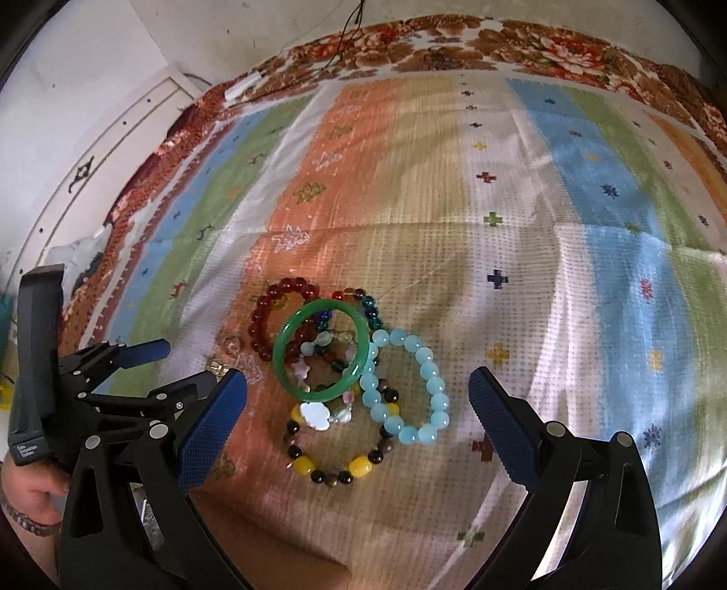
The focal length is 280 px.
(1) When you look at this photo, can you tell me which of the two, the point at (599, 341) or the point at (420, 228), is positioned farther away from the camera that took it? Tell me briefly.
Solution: I think the point at (420, 228).
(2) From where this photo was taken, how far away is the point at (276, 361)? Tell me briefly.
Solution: Approximately 188 millimeters.
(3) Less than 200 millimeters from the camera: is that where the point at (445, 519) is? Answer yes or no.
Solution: yes
